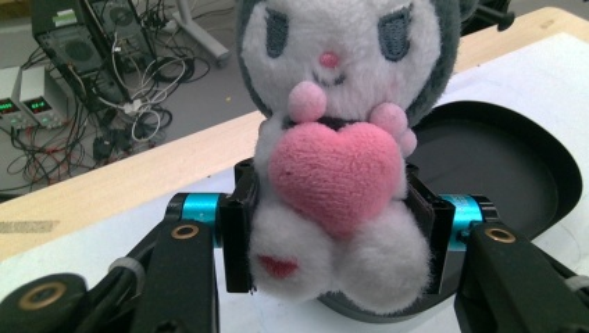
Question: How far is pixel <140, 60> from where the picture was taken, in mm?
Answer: About 1396mm from the camera.

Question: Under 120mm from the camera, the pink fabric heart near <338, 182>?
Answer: yes

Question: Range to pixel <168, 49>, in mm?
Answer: It's roughly 1526mm from the lens.

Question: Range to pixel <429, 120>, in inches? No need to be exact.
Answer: 13in from the camera.

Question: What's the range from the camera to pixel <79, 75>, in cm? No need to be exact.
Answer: The camera is 115cm from pixel <79, 75>.

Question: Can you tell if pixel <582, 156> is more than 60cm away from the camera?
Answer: no

